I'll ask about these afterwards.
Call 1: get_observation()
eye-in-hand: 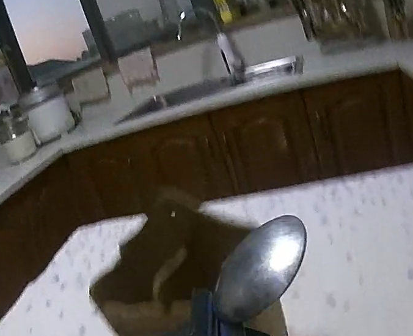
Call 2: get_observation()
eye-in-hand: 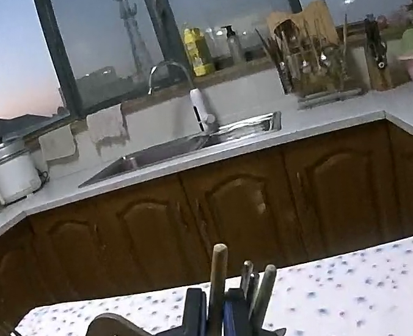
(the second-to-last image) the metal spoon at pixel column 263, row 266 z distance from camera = 10.9 centimetres.
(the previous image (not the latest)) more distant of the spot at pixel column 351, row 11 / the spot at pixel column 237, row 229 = The spot at pixel column 351, row 11.
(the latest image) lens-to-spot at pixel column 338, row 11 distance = 164.6 centimetres.
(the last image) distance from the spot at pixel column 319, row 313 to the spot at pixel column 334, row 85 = 121.7 centimetres.
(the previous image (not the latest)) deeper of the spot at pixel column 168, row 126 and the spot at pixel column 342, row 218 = The spot at pixel column 168, row 126.
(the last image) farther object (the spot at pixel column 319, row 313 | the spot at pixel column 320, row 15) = The spot at pixel column 320, row 15.
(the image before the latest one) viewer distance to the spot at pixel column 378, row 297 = 35.1 centimetres.
